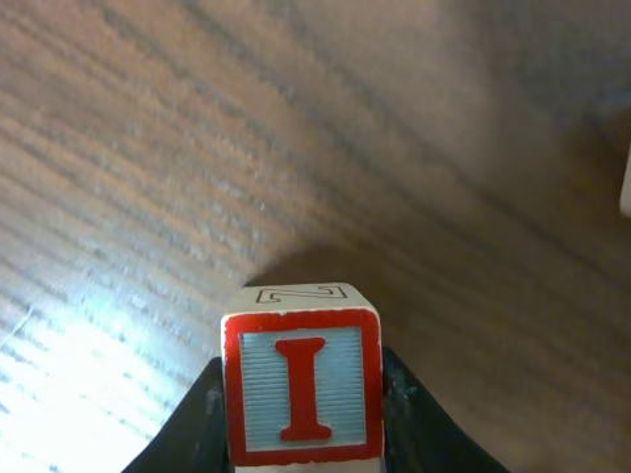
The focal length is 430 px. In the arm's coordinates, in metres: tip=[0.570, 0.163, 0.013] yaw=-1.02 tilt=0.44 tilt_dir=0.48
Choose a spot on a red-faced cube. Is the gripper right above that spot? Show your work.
Red-faced cube: at (301, 343)
Where the gripper would land: (292, 391)
Error right in the picture ≈ 0.001 m
Error up in the picture ≈ 0.016 m
Picture right, in the arm's axes = (cos(yaw), sin(yaw)) = (cos(-1.02), sin(-1.02)) = (0.523, -0.852)
Picture up, in the arm's axes = (-sin(yaw), cos(yaw)) = (0.852, 0.523)
Move = error right × picture right + error up × picture up = 0.001 × (0.523, -0.852) + 0.016 × (0.852, 0.523) = (0.014, 0.008) m
Target = tip + move = (0.570, 0.163) + (0.014, 0.008) = (0.584, 0.171) m
Distance to move = √(0.014² + 0.008²) = 0.016 m
Lined up (within 0.02 m)? 0.016 < 0.02, so yes
